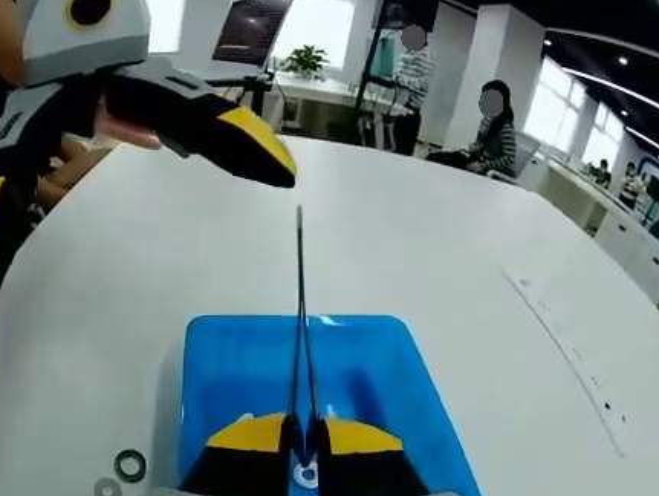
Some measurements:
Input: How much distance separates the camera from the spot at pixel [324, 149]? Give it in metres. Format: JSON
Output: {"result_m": 0.66}
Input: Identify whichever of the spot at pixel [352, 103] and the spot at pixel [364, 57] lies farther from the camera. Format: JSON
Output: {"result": "spot at pixel [364, 57]"}
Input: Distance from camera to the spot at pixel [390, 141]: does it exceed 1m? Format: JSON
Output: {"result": true}
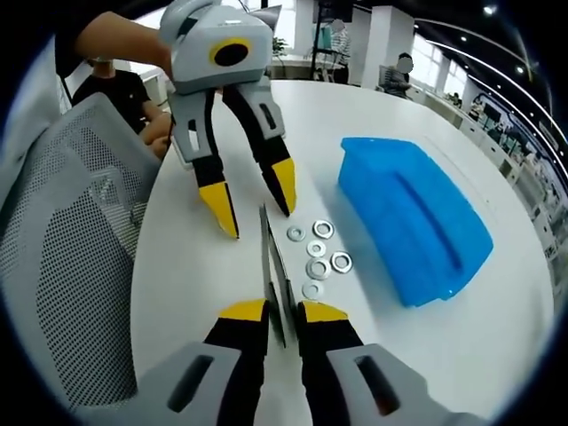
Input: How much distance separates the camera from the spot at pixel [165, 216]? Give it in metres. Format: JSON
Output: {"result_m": 0.16}
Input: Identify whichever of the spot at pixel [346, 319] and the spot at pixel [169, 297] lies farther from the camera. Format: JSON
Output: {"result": "spot at pixel [169, 297]"}
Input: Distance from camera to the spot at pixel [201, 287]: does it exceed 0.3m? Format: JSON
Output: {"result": false}
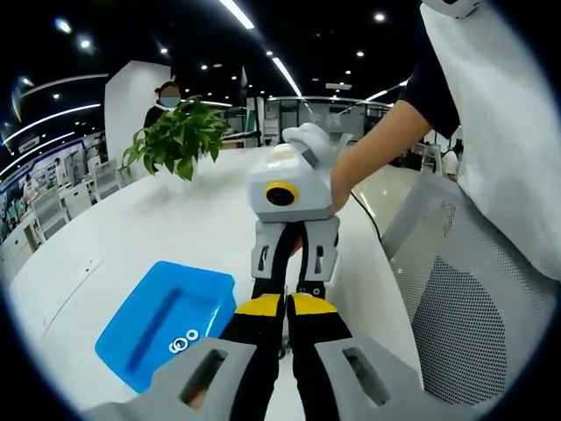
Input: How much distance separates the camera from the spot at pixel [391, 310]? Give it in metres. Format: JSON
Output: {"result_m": 0.18}
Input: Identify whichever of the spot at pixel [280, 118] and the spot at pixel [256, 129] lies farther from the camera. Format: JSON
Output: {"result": "spot at pixel [280, 118]"}
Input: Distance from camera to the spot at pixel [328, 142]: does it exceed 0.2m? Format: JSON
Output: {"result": false}
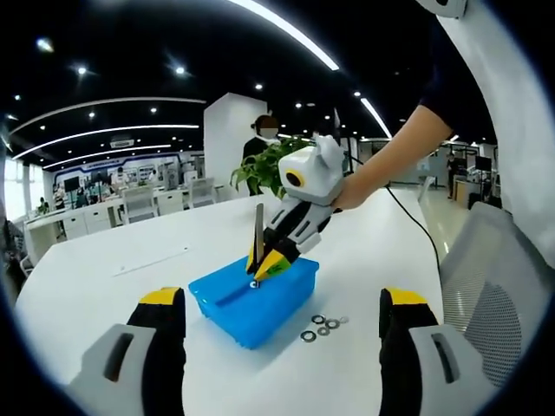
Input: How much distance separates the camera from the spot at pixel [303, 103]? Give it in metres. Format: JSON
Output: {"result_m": 3.86}
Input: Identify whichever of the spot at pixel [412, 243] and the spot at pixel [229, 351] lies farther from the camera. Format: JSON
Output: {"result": "spot at pixel [412, 243]"}
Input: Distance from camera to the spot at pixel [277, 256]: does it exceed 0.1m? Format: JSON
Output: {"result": true}
